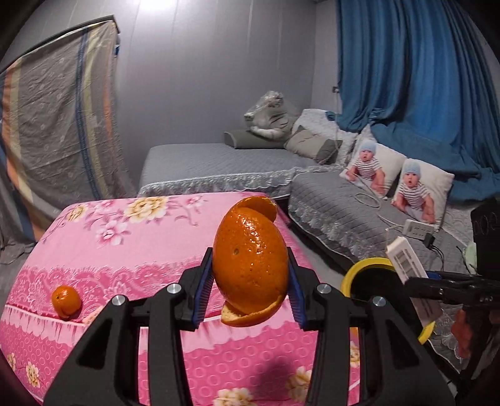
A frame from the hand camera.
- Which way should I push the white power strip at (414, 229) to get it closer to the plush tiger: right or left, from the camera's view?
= left
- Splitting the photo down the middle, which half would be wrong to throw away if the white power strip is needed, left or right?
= right
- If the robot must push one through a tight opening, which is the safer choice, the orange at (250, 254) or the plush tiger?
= the orange
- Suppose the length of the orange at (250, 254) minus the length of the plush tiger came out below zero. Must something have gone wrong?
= no
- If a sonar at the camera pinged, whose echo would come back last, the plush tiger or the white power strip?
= the plush tiger
